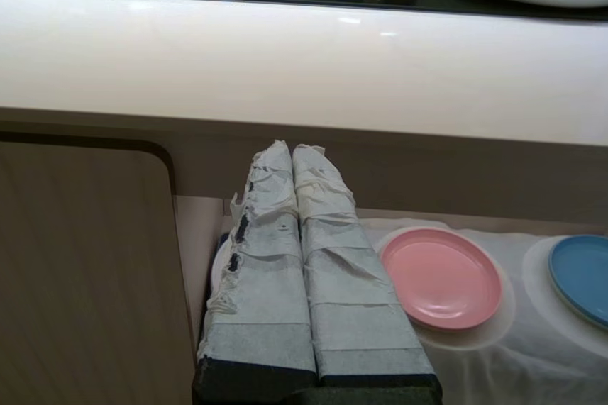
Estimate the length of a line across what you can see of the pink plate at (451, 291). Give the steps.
True span ≈ 19.3 cm
Edge pixels: (423, 228), (467, 328)
Span in the image = √((467 − 423)² + (328 − 228)²) = 109 px
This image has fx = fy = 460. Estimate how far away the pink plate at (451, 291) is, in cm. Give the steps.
Depth = focal length × true span ÷ span in the image = 460 × 19.3 ÷ 109 = 81.4 cm
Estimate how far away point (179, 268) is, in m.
0.546
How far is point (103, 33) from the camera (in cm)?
53.3
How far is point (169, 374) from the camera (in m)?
0.733
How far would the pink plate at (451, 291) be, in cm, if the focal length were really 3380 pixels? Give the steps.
Depth = focal length × true span ÷ span in the image = 3380 × 19.3 ÷ 109 = 598.5 cm
